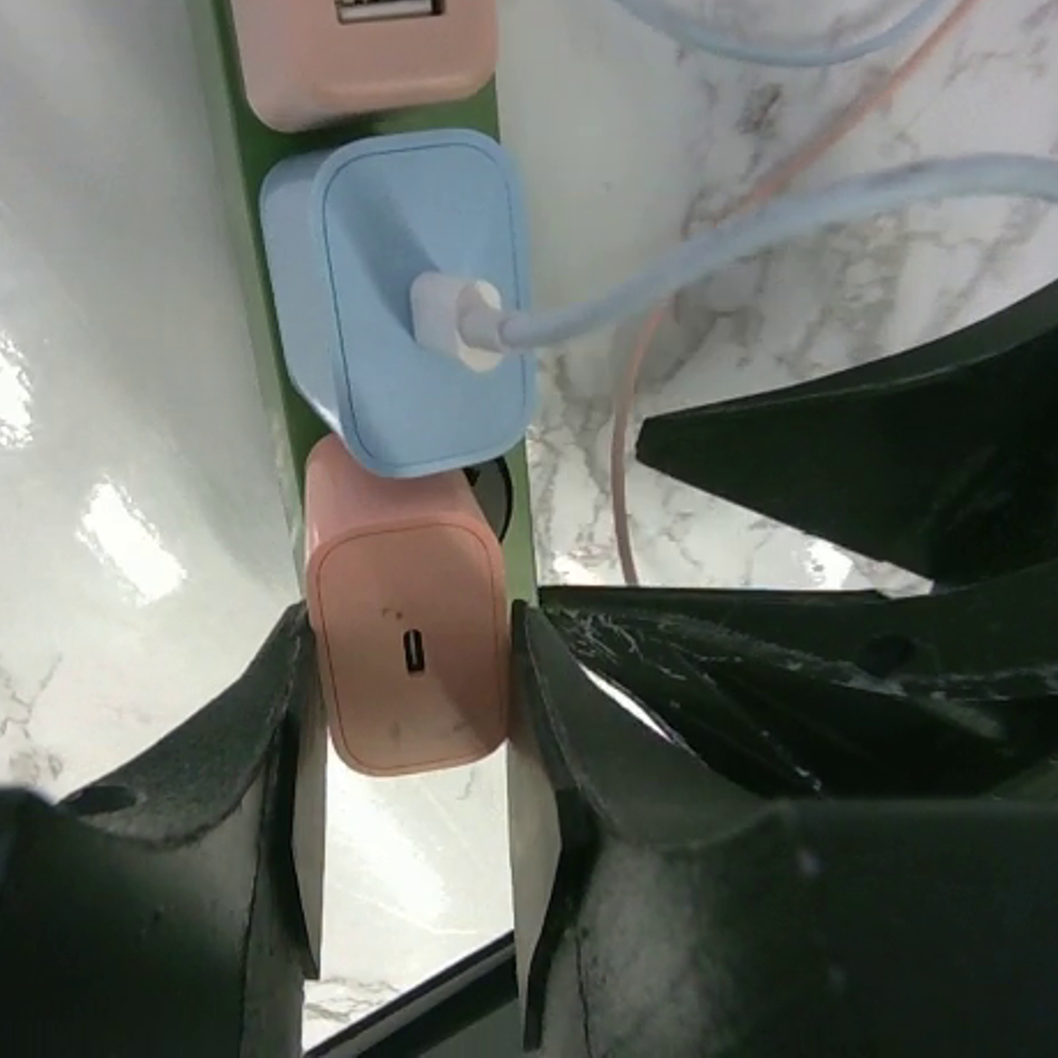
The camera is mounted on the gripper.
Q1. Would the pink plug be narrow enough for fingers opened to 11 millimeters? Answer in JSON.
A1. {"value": false}

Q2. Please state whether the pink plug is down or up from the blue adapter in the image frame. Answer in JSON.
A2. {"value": "down"}

